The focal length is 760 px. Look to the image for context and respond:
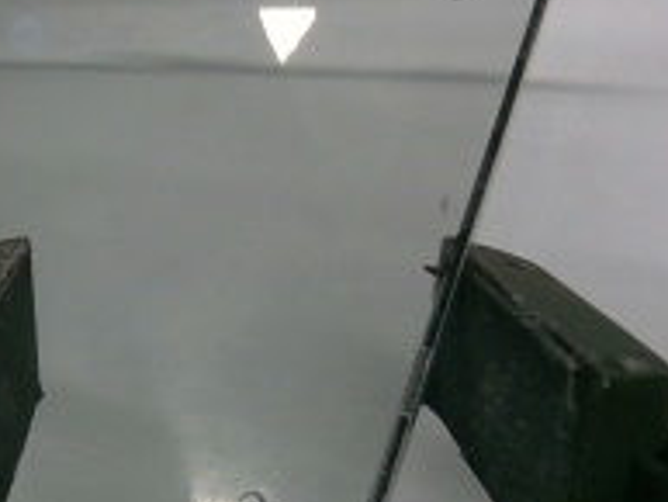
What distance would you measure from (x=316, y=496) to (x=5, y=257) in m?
0.053

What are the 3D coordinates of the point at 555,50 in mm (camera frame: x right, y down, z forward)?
(43, -40, 162)

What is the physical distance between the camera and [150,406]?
0.421ft

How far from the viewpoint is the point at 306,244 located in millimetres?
145

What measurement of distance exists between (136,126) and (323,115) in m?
0.048

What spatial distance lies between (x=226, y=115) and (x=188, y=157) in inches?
0.54

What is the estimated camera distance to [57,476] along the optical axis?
0.124 meters

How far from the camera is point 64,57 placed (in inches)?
8.21

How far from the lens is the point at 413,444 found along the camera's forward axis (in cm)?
10.8

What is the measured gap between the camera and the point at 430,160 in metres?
0.149

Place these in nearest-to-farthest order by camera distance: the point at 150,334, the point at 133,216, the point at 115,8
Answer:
the point at 150,334, the point at 133,216, the point at 115,8

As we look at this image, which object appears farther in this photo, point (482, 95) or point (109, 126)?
point (109, 126)

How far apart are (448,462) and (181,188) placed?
0.089 metres

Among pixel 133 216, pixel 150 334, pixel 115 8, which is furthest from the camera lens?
pixel 115 8

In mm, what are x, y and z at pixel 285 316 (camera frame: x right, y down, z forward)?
(-9, 12, 133)

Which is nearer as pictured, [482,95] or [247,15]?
[482,95]

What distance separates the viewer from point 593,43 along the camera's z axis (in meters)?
0.162

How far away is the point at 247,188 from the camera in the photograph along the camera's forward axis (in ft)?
0.533

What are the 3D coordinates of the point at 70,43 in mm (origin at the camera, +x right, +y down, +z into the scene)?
(-76, -61, 212)

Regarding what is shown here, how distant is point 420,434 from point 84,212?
9.8cm

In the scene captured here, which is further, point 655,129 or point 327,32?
point 327,32

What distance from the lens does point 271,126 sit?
0.561ft

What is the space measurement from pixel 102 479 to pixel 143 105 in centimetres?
10.1
